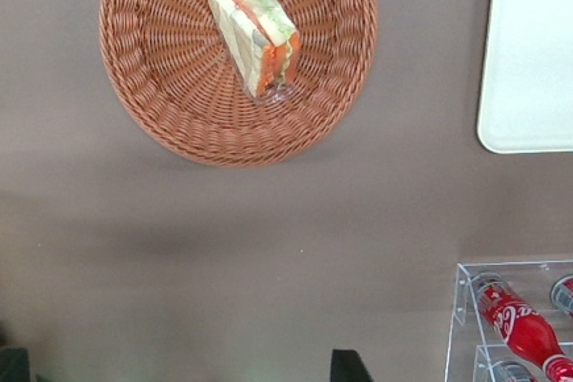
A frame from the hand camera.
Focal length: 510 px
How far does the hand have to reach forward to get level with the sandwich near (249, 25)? 0.347m
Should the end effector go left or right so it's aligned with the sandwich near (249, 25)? Right
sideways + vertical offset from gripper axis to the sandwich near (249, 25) Right by 0.040m and up by 0.155m
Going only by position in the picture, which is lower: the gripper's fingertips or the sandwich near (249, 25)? The gripper's fingertips
